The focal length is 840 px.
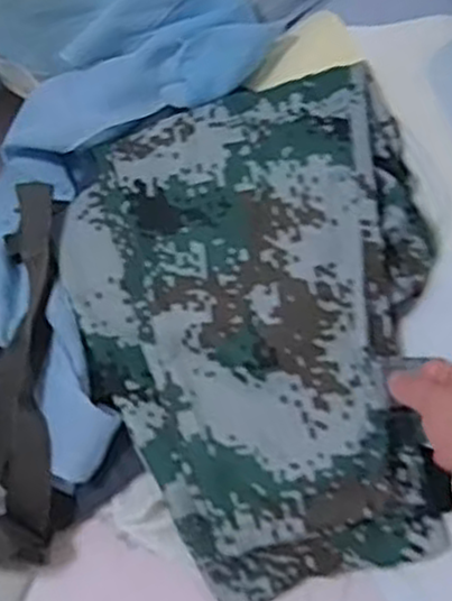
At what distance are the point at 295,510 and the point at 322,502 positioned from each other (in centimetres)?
2.3

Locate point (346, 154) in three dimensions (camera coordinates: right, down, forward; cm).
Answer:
(9.7, -11.8, 67.0)

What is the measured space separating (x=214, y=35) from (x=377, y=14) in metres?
0.209

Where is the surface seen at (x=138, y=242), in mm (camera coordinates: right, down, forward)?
(-75, -50, 724)

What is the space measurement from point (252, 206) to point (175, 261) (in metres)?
0.082

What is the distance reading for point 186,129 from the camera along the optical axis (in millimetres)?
754

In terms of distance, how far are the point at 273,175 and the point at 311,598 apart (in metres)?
0.348

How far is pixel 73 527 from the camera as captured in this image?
0.720 meters

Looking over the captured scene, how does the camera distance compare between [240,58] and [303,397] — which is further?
[240,58]

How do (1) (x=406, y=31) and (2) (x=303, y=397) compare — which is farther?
(1) (x=406, y=31)

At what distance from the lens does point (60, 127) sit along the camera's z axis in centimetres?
78.4

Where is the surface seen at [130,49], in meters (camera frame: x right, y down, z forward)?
(-0.091, -0.238, 0.784)

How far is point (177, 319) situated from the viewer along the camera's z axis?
0.705m

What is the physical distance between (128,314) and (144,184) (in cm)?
11.9

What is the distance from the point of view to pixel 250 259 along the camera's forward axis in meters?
0.703

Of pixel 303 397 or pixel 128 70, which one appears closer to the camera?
pixel 303 397

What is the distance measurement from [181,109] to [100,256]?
16.4cm

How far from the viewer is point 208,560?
0.695 m

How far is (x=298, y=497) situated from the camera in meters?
0.676

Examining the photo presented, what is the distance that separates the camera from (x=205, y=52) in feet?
2.505

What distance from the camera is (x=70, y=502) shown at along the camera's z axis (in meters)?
0.723
